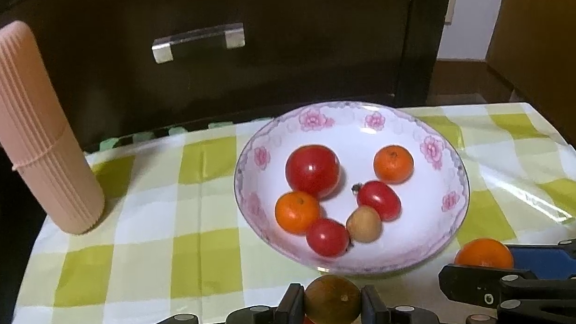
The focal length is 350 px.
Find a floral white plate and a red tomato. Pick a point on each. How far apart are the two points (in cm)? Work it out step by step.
Floral white plate: at (434, 197), depth ~ 28.0 cm
Red tomato: at (312, 168), depth ~ 25.9 cm
Offset across the image ~ 10.0 cm
Depth offset = 28.0 - 25.9 = 2.1 cm
Total distance = sqrt(offset across the image**2 + depth offset**2) = sqrt(10.0**2 + 2.1**2) = 10.2 cm
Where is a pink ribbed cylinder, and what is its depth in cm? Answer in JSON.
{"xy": [63, 191], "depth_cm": 21.8}
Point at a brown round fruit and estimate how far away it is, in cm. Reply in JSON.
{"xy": [332, 298], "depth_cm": 14.3}
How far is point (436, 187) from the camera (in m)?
0.284
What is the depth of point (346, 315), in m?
0.143
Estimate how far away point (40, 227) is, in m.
0.266
